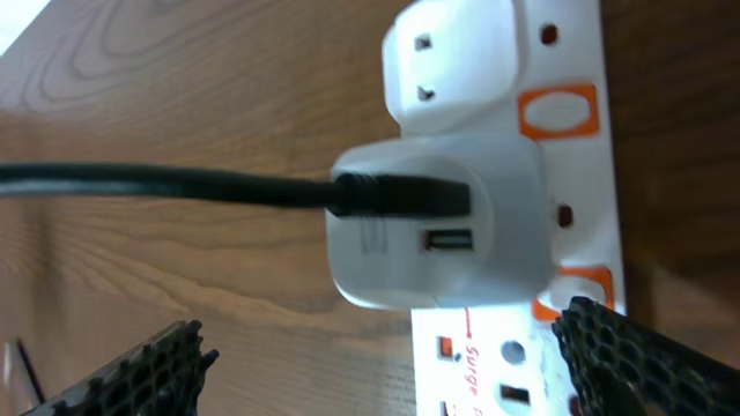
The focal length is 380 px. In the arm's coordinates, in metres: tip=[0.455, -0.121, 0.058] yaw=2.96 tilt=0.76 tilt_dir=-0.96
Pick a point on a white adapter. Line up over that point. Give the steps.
White adapter: at (468, 260)
Spot straight below the gripper: (436, 314)
Error right in the picture ≈ 0.023 m
Error up in the picture ≈ 0.022 m
Picture right, in the arm's axes = (cos(yaw), sin(yaw)) = (cos(2.96), sin(2.96)) = (-0.984, 0.181)
Picture up, in the arm's axes = (-sin(yaw), cos(yaw)) = (-0.181, -0.984)
Move = error right × picture right + error up × picture up = 0.023 × (-0.984, 0.181) + 0.022 × (-0.181, -0.984) = (-0.027, -0.017) m
Goal = tip + move = (0.455, -0.121) + (-0.027, -0.017) = (0.428, -0.138) m
Distance to move = √((-0.027)² + (-0.017)²) = 0.032 m
Lined up before the move (within 0.02 m)? 0.032 ≥ 0.02, so no
